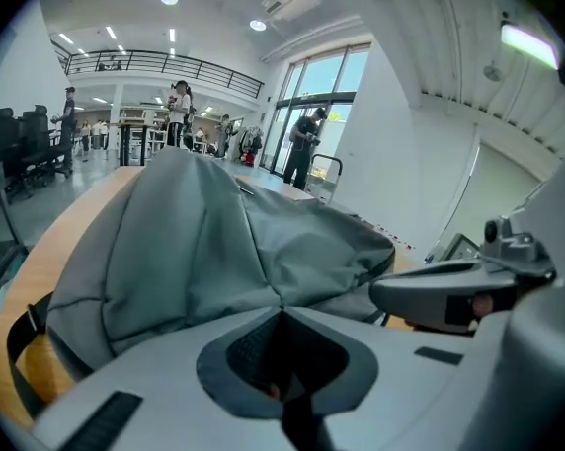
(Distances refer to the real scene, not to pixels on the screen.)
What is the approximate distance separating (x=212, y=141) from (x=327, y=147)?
591.2 centimetres

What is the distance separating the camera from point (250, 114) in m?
5.601

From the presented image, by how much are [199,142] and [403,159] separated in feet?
25.956

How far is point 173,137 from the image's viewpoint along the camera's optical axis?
1.917m

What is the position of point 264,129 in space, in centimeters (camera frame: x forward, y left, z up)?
(507.1, 67.3, 361.6)

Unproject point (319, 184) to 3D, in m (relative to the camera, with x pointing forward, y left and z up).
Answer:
(2.054, -0.525, 0.592)

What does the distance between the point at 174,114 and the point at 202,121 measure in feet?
17.821

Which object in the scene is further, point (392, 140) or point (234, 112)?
point (234, 112)

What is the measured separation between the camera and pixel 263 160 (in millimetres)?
5635

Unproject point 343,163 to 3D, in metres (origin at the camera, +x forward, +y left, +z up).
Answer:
(2.860, -1.255, 1.298)

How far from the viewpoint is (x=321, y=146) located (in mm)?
3511

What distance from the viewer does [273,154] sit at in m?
5.139

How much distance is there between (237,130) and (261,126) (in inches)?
46.23

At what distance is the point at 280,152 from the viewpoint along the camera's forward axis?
15.953 feet

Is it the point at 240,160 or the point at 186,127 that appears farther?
the point at 240,160

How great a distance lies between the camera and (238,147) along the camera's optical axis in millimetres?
5723

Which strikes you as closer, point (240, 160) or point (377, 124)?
point (377, 124)

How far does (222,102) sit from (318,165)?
16.139ft

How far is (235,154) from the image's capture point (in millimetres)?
5952

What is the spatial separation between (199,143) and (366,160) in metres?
7.333

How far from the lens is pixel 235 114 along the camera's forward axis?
5.999m
